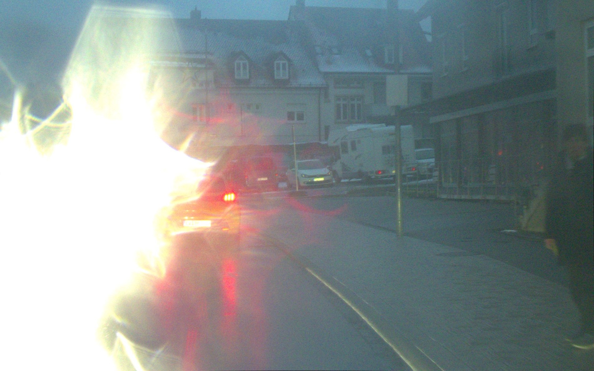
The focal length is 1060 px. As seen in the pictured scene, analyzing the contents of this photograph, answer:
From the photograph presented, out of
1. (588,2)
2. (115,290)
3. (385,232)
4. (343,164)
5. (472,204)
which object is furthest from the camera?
(343,164)

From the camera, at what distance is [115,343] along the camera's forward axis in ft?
30.3

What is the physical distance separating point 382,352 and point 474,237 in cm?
1162

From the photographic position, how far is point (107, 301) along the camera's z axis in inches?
467

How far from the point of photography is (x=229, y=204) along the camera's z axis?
1928cm

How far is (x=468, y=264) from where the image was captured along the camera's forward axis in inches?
589

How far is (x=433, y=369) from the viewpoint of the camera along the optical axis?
795cm

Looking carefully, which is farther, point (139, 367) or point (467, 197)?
point (467, 197)

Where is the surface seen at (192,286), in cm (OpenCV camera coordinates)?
(-185, 188, 1920)

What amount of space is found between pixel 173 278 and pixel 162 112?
178 feet

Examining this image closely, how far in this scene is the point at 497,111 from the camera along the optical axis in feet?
113

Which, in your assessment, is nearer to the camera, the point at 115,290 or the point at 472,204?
the point at 115,290

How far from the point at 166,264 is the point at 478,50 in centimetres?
2034

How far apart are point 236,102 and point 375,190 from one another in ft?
100

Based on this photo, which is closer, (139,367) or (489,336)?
(139,367)

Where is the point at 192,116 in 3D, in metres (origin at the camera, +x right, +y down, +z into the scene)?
(-7.09, -4.45, 73.08)

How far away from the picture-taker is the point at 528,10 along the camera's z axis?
3192cm

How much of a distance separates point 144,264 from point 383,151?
3311cm

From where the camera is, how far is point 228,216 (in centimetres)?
1933

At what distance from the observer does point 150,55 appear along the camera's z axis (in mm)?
74789

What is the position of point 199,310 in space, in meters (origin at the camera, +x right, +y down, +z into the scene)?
(-1.73, 2.32, 19.17)

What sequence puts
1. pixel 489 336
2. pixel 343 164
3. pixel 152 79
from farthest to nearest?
pixel 152 79 > pixel 343 164 > pixel 489 336

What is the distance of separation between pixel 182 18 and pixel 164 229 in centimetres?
6044
